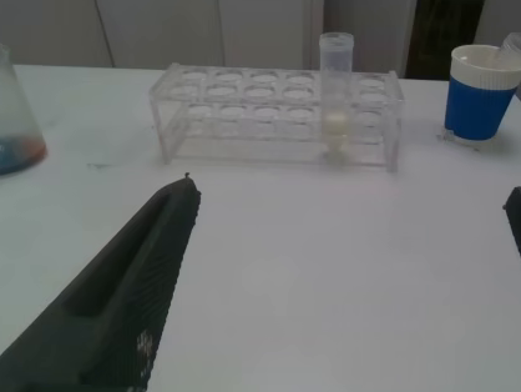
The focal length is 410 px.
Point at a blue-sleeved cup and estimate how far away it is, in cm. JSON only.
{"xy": [486, 78], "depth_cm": 40.0}
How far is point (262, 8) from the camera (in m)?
1.113
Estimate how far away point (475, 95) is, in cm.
41.6
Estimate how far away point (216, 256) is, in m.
0.316
